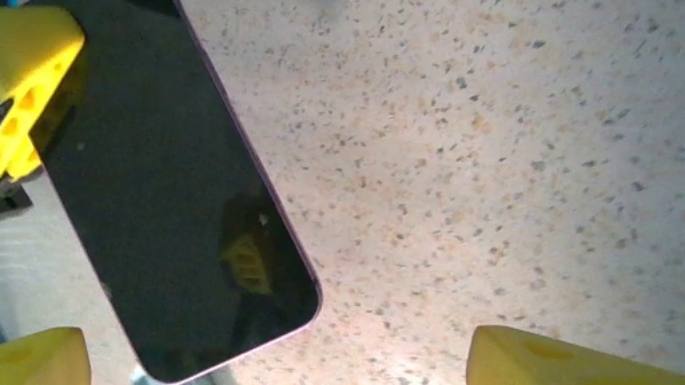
Which side border of the image, right or left, has less space between it and the phone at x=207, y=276?
left
A person stands in front of the camera, facing it. Which of their hands, left or right, is nearer to the phone?
right
